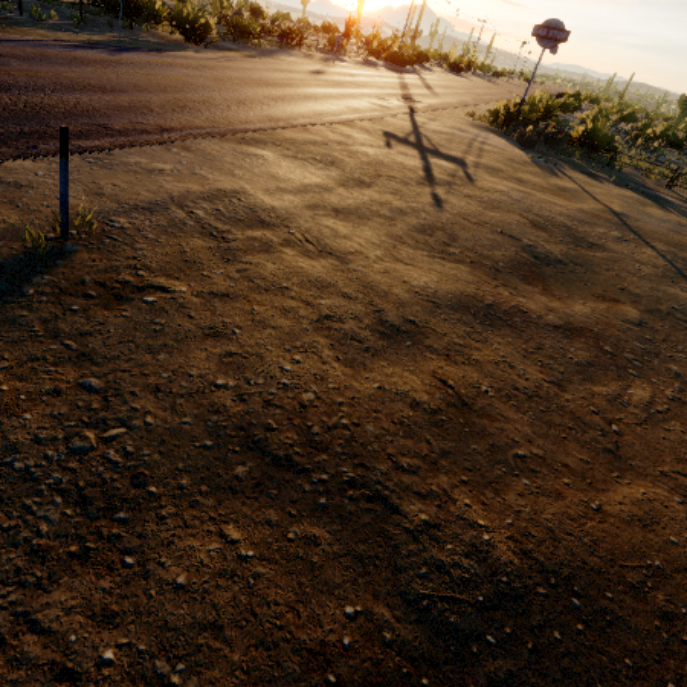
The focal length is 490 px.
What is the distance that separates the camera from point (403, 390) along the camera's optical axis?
14.4 ft

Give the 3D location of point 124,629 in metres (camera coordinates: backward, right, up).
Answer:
(-2.34, -1.03, -1.33)

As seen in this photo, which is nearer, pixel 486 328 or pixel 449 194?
pixel 486 328

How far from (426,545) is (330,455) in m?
0.85

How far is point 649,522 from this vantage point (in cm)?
409

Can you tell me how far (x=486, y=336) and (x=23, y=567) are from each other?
4880 millimetres

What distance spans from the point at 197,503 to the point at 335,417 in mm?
1263

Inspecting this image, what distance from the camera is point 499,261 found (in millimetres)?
8000

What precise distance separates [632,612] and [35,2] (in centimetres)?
2858

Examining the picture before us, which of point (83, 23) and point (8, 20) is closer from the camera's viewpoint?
point (8, 20)

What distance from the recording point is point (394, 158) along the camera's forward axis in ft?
38.9

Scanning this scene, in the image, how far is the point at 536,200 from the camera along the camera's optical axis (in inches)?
477

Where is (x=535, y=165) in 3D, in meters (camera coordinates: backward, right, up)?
(-16.69, 6.56, 6.16)

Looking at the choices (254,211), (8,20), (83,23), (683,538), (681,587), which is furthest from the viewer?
(83,23)

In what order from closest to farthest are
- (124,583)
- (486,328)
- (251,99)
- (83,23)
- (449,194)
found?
1. (124,583)
2. (486,328)
3. (449,194)
4. (251,99)
5. (83,23)

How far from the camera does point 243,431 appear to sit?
350cm

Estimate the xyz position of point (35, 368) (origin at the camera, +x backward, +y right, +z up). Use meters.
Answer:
(-3.38, -2.18, -0.17)

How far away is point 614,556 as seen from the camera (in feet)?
12.1

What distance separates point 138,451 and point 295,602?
51.9 inches

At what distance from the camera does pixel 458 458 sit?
3.98 metres

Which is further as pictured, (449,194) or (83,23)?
(83,23)

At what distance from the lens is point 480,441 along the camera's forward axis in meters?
4.23

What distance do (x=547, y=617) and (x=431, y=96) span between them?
28957 mm
